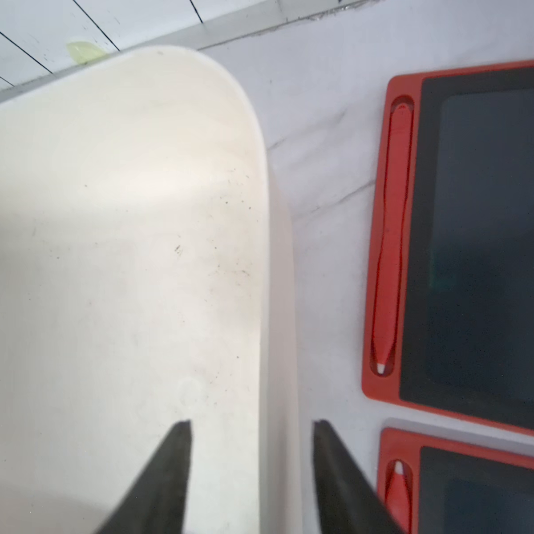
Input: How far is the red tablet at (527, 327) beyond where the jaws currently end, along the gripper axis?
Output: 3.3 cm
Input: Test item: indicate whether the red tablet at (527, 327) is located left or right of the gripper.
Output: right
